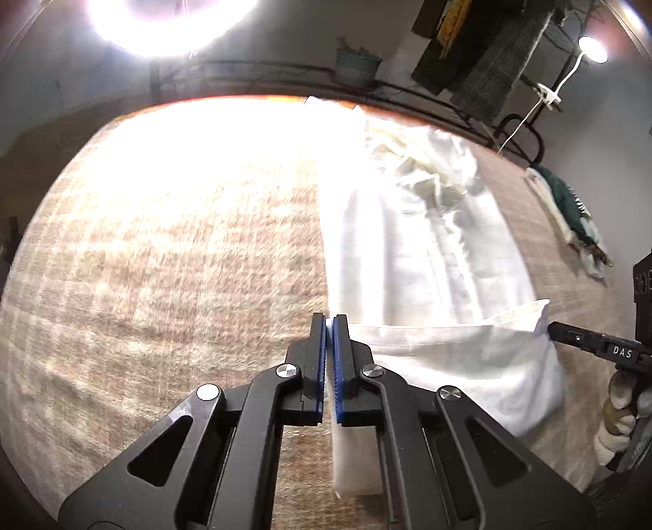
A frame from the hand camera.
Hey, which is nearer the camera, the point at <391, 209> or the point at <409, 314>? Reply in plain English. The closer one is the point at <409, 314>.
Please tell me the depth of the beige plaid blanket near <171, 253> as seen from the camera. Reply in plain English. 16.3 centimeters.
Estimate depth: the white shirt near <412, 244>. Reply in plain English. 19.8 centimeters, roughly.
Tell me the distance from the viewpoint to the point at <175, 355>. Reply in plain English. 12.7 centimeters, roughly.
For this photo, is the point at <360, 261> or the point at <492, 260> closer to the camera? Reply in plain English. That's the point at <360, 261>.
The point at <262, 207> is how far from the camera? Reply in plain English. Roughly 19.7 centimeters from the viewpoint.
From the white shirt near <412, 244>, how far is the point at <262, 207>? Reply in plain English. Around 12.6 centimeters, point to point.
